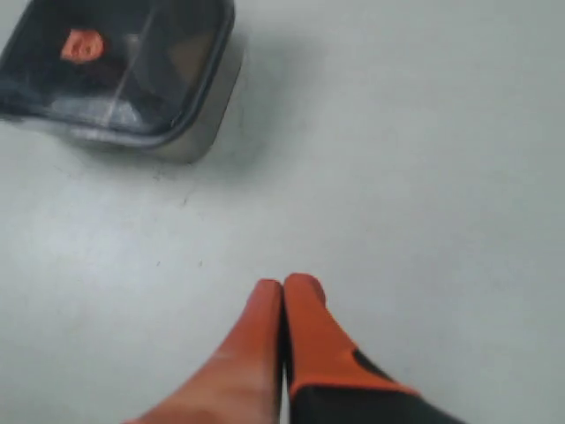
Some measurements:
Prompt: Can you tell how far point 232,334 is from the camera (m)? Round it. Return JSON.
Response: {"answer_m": 0.09}

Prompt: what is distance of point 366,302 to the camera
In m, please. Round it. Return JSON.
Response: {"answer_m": 0.32}

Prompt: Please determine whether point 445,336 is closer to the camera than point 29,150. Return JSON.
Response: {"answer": true}

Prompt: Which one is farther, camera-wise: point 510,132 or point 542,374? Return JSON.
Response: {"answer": "point 510,132"}

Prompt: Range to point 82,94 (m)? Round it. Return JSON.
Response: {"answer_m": 0.36}

